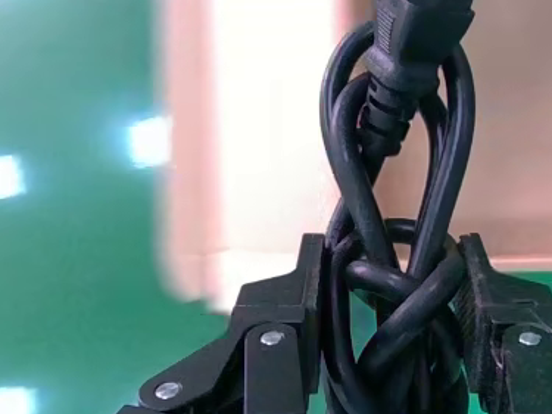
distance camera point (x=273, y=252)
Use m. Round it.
~0.46m
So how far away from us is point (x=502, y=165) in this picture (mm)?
~375mm
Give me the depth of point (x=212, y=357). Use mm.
~117mm
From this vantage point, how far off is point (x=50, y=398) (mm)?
~634mm
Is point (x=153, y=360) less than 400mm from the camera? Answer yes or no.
No
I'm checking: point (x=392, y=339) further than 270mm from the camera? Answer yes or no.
No
